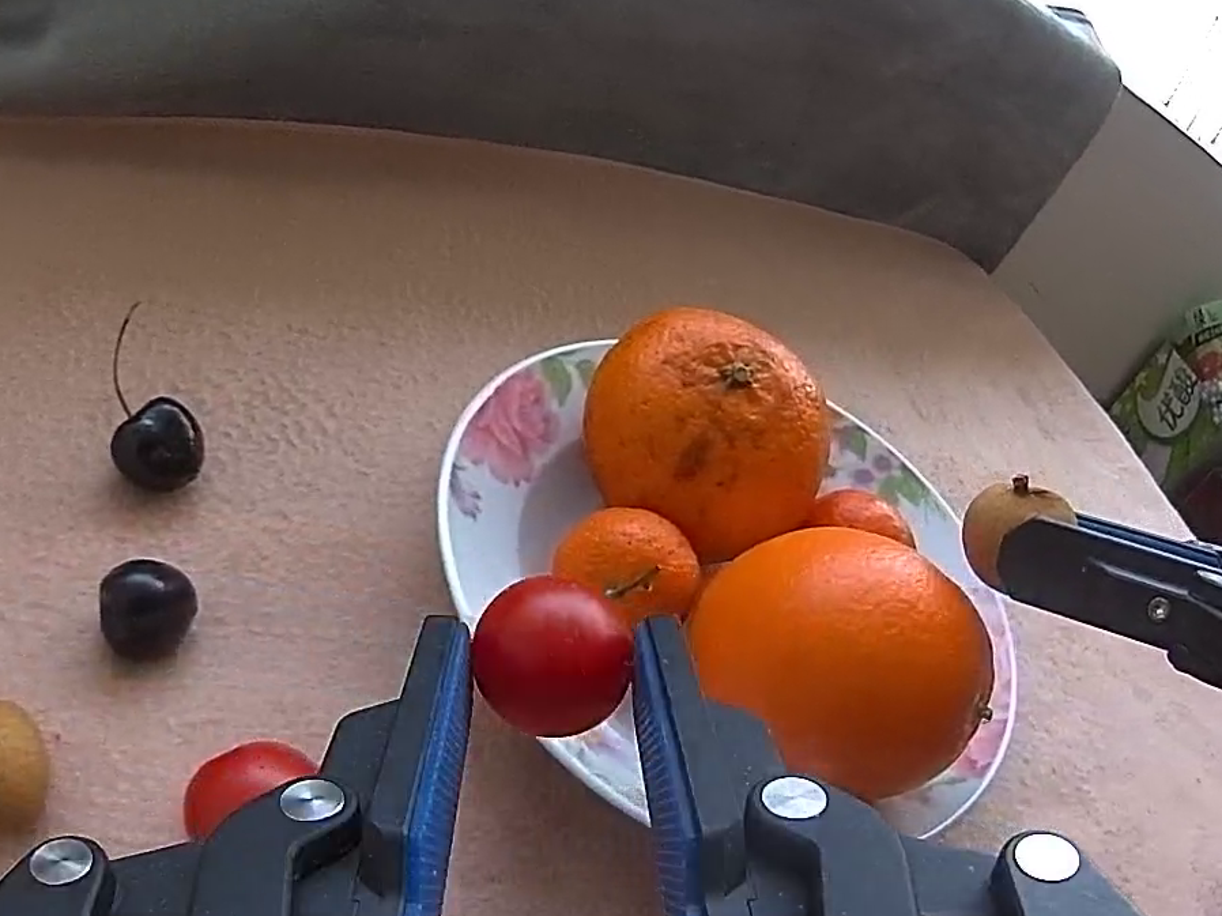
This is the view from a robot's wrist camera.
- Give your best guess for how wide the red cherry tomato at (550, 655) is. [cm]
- 2.4 cm
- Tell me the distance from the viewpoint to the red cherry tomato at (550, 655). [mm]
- 116 mm
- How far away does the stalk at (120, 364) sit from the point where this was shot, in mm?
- 233 mm
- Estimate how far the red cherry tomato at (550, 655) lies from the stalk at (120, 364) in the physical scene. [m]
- 0.184 m
